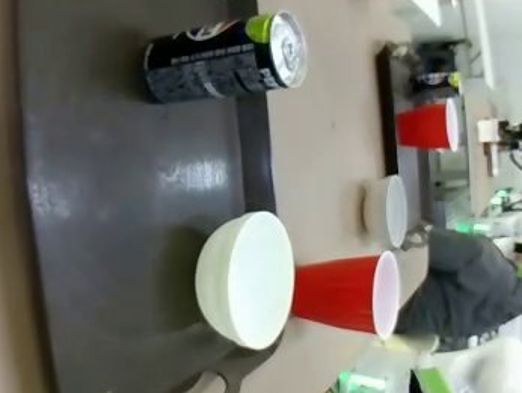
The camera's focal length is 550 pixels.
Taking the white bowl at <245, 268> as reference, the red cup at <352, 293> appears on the right side in the photo.
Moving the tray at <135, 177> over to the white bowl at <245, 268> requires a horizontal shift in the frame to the right.
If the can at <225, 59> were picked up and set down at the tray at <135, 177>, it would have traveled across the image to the left.
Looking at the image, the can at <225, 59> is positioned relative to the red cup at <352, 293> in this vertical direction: up.
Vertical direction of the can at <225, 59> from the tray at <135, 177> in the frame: up
